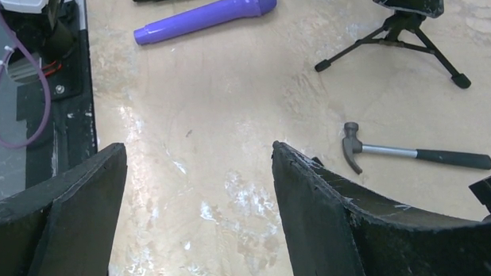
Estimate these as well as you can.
From the camera's view, which side of the gripper is the microphone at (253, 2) on, right or left?
Answer: Right
Which gripper side, right or left, should face the microphone for a sideways push, as the camera sees it?
Answer: Right
